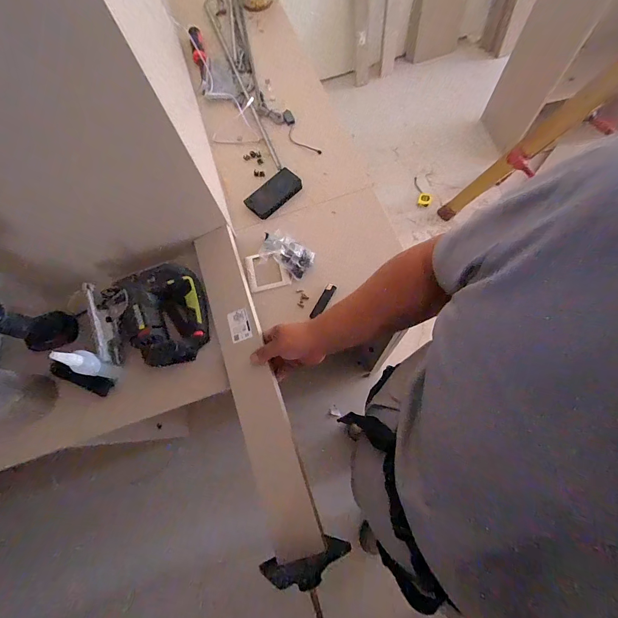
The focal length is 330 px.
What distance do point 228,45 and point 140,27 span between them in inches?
10.36

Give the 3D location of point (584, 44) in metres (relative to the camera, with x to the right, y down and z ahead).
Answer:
(1.389, -1.333, 1.640)

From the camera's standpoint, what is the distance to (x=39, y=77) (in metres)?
0.537

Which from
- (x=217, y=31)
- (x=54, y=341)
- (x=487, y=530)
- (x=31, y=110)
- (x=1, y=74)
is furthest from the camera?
(x=217, y=31)

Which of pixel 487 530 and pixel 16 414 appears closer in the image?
pixel 487 530

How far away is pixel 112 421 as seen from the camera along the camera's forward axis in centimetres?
68.7

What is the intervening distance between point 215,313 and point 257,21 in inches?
44.95

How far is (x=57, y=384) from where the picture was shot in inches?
26.28

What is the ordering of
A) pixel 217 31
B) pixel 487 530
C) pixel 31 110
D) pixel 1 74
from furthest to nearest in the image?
pixel 217 31
pixel 31 110
pixel 1 74
pixel 487 530

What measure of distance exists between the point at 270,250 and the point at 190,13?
0.991 meters

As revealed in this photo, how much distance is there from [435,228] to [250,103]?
132.3 centimetres

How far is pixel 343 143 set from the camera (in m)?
2.108

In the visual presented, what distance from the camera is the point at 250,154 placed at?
32.56 inches

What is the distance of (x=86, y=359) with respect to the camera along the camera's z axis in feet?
1.937

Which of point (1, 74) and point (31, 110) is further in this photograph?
point (31, 110)

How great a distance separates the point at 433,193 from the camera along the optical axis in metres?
1.979

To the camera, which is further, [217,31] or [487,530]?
[217,31]

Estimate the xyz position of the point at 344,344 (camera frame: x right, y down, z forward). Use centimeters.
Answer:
(6.2, 6.2, 56.6)

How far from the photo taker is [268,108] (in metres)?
0.886

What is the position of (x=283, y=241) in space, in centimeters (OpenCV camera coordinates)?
(-5.3, -14.0, 67.4)

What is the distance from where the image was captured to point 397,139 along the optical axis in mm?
2219

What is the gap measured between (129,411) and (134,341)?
179 mm

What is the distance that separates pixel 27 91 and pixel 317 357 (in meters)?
0.671
